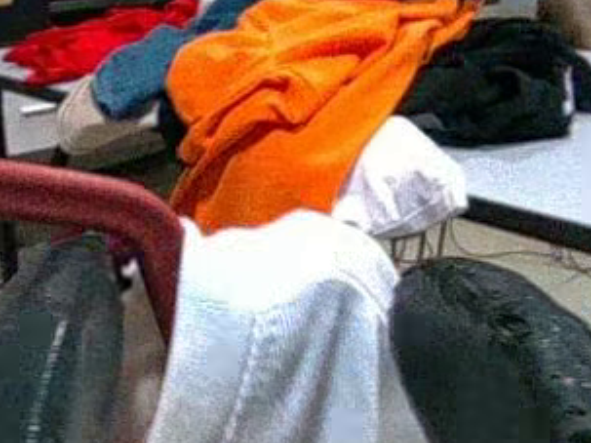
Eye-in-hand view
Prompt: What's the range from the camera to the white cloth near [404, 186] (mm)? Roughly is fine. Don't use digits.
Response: six hundred eleven millimetres

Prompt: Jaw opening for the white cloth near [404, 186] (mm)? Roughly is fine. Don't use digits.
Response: ninety millimetres

